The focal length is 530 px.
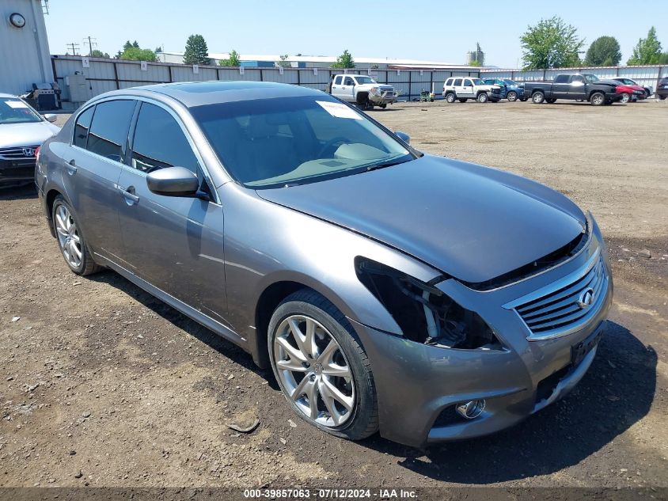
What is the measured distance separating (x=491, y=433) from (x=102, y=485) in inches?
73.2

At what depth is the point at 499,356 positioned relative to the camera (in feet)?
7.48

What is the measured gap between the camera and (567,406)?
2981 mm

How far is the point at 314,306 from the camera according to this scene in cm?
263

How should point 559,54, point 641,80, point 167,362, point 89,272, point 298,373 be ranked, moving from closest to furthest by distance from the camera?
point 298,373, point 167,362, point 89,272, point 641,80, point 559,54

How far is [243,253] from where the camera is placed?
2.94 m

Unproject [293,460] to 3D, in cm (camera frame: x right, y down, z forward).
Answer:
(-21, 106, 269)

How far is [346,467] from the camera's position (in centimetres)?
262

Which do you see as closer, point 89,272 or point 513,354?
point 513,354

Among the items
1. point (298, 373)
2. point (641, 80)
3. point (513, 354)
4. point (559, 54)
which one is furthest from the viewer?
point (559, 54)

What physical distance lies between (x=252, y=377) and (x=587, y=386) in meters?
2.04

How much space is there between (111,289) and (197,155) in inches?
86.3

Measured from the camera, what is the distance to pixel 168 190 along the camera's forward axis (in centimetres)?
316

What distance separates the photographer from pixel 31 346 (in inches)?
155

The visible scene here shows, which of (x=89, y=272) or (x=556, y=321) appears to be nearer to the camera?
(x=556, y=321)

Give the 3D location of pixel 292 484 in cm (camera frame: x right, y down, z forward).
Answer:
(-20, 111, 254)

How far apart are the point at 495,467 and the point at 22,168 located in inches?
340

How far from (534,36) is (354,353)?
71.0 m

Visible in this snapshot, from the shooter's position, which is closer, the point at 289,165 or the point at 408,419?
the point at 408,419

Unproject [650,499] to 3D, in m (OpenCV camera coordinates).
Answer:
(1.39, 1.09, 2.34)

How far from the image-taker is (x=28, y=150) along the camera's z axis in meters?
8.59

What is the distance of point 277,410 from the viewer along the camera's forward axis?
3.08m

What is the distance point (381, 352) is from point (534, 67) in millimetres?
70904
